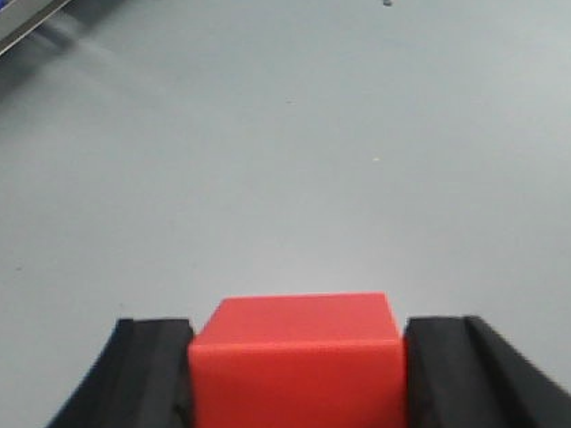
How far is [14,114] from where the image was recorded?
152.2cm

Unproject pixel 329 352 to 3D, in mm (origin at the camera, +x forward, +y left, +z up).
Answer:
(109, -7, -22)

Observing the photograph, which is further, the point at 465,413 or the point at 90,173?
the point at 90,173

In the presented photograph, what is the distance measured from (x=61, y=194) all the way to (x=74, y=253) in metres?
0.176

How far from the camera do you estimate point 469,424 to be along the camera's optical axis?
0.090m

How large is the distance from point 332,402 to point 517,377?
3.1 cm

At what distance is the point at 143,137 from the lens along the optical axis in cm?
125.4

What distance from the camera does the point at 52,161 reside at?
52.88 inches

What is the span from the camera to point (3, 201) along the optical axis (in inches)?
53.72

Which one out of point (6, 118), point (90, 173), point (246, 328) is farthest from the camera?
point (6, 118)

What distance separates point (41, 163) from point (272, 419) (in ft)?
4.419

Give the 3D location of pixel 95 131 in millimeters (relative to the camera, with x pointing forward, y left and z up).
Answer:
(1322, 371, 163)

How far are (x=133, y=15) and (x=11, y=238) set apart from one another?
0.649 metres

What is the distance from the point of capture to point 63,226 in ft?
3.891

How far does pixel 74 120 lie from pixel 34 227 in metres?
0.263

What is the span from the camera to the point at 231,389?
4.32 inches

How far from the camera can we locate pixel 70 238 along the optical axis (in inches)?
45.47

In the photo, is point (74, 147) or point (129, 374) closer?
point (129, 374)

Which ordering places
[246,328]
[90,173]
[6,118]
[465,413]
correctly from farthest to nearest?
[6,118], [90,173], [246,328], [465,413]

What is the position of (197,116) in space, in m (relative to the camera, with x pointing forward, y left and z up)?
(1.263, 0.165, 0.185)

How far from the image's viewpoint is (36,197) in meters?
1.309

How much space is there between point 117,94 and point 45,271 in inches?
16.52

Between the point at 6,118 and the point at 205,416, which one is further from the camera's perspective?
the point at 6,118
